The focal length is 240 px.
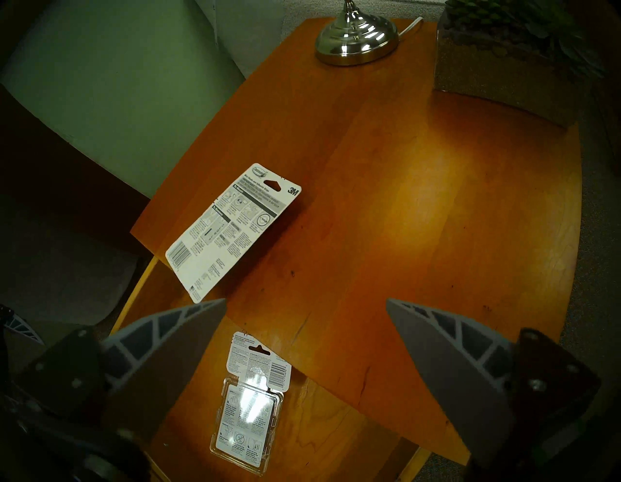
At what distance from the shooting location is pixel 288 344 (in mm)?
229

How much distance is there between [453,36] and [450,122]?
0.102 m

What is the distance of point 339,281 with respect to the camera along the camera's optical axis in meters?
0.238

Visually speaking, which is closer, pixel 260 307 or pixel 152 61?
pixel 260 307

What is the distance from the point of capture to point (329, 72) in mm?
372

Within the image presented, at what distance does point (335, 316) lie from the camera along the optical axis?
226mm

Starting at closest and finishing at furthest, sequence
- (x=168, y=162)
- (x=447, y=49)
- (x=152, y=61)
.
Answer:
(x=447, y=49) < (x=152, y=61) < (x=168, y=162)

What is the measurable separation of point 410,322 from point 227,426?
323 mm

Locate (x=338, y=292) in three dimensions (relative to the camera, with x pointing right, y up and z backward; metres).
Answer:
(0.032, -0.053, -0.234)

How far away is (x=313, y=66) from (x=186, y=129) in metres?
0.542

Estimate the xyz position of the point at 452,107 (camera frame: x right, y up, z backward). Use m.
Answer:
(0.190, 0.171, -0.276)

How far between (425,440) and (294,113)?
42.6 centimetres

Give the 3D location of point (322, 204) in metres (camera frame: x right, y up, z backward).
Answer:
(0.018, 0.041, -0.278)

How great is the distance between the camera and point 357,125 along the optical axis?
30.8 centimetres

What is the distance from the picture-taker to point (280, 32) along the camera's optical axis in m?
0.569

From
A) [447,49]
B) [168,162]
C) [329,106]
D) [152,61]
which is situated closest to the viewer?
[447,49]

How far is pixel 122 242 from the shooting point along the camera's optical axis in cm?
66.6

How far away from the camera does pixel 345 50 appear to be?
34.7cm

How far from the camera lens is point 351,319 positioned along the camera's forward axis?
0.221m

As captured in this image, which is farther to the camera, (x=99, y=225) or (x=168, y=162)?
(x=168, y=162)

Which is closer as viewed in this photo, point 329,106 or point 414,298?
point 414,298

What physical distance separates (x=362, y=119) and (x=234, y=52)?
692 millimetres

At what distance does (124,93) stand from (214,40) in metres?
0.368
